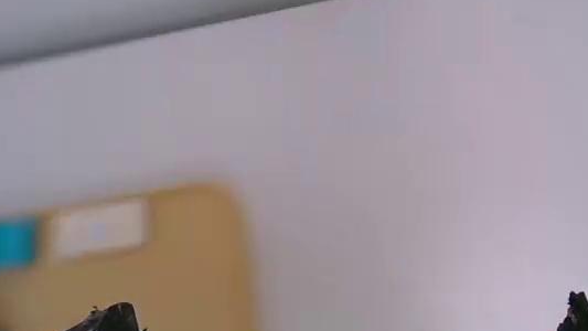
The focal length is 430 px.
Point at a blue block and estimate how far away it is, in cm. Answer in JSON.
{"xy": [4, 244], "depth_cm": 29.7}
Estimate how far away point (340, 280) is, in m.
0.302
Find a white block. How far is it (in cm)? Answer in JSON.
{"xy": [96, 227], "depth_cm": 30.6}
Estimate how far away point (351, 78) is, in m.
0.338
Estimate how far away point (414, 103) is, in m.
0.330
